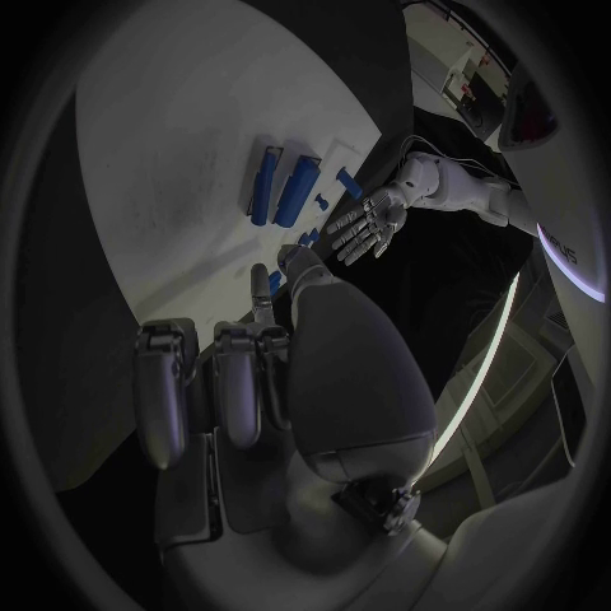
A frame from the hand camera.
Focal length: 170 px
Question: Measure longest side of the slim blue bar at pixel (298, 187). Give it in mm. Say it as you would aloud.
Answer: sixty-four millimetres

Question: Can you tell how far the slim blue bar at pixel (298, 187) is from the camera? Give it in mm. Say it as you would aloud.
Answer: one hundred fifty-six millimetres

